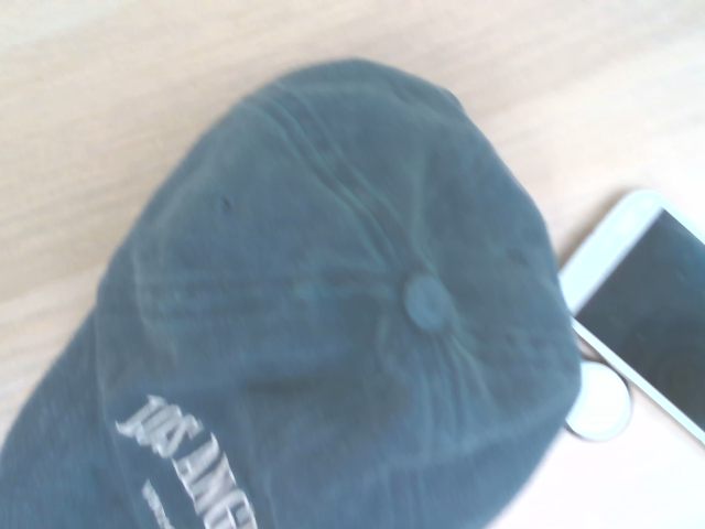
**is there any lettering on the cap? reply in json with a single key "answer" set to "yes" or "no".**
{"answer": "yes"}

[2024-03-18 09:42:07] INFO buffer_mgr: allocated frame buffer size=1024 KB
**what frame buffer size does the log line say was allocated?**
1024 KB

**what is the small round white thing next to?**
it's next to the phone, right by the edge of the cap.

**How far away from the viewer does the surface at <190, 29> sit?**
approx. 32.0 centimetres

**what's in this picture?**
a faded dark blue-grey baseball cap lies on a light wooden surface, with a white phone and a small round white object beside it.

